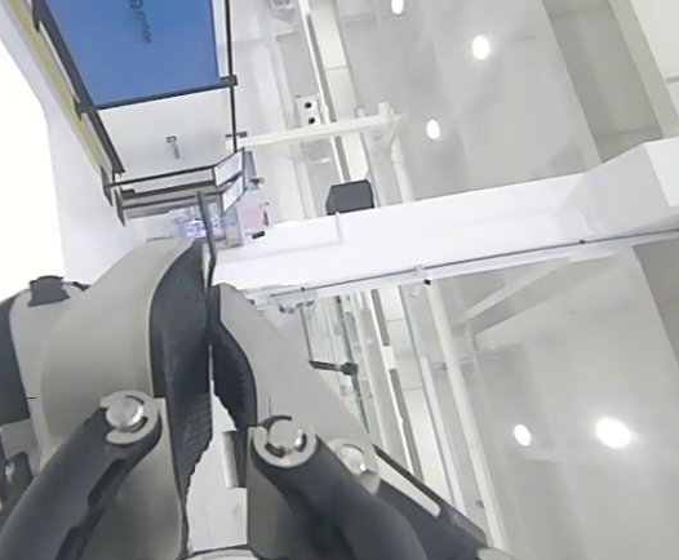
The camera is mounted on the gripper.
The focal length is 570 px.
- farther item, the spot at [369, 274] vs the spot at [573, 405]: The spot at [573, 405]
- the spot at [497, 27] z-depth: 4.3 metres
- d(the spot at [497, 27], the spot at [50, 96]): 3.2 metres
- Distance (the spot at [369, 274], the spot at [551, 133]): 1.7 metres
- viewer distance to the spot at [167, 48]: 2.3 metres
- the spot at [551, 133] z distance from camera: 4.1 metres
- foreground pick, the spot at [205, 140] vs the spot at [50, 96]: The spot at [50, 96]
